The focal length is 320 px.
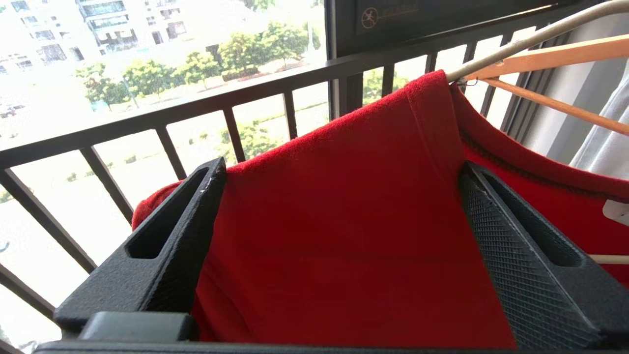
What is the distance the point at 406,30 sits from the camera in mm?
635

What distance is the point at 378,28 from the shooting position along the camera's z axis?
60.2 cm

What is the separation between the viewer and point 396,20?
2.011ft

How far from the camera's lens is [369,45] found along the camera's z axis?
0.618m

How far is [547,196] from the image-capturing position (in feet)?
0.488

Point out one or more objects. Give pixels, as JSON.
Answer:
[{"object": "red T-shirt", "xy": [333, 226]}]

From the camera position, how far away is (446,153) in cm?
12.9

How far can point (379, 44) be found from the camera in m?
0.628
